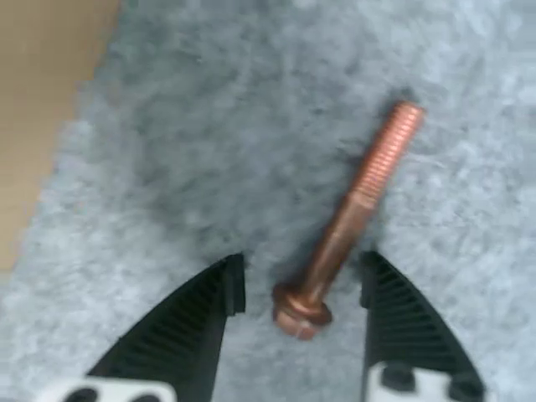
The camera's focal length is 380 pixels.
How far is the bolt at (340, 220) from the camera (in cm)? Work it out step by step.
Actual size ≈ 6.9 cm
Opposite edges: (289, 334), (386, 121)
Size in pixels = √((386 − 289)² + (334 − 121)²) = 234 px
Distance = focal length × actual size / size in pixels = 380 × 6.9 / 234 = 11.2 cm
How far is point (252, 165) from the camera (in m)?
0.12
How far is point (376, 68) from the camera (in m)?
0.11
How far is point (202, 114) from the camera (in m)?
0.11
